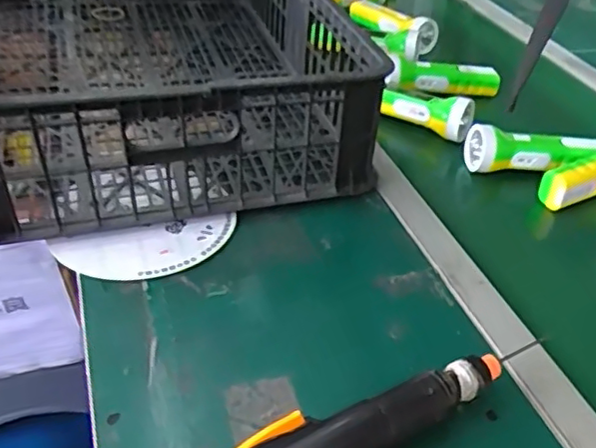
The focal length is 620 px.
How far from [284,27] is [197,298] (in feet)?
1.655

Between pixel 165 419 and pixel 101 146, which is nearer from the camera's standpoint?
pixel 165 419

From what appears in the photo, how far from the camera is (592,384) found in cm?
100.4

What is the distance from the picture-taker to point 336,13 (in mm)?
700

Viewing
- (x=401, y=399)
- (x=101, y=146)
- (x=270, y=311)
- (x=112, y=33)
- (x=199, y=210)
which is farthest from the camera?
(x=112, y=33)

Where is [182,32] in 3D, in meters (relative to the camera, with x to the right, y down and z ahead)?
(-0.174, -0.290, 0.962)

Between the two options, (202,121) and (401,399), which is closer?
(401,399)

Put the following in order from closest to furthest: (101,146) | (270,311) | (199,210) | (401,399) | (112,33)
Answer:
(401,399)
(270,311)
(199,210)
(101,146)
(112,33)

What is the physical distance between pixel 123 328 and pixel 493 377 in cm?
28.5

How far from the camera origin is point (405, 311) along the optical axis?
520 millimetres

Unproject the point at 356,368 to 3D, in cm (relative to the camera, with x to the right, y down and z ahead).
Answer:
(4.6, 11.3, 47.8)

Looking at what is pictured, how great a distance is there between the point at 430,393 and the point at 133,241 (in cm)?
30.2

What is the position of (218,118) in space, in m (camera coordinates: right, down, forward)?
(-0.092, -0.123, 0.735)

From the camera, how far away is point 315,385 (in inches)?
18.55

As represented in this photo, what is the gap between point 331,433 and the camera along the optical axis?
1.265 feet

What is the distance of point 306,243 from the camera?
58.3 cm

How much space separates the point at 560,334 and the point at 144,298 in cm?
76.6

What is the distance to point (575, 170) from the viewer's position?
65.6 centimetres

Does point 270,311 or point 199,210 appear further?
point 199,210

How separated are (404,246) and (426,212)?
80 mm

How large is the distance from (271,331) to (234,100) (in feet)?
0.640

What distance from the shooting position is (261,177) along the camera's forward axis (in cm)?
64.5

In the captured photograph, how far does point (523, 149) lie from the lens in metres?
0.695
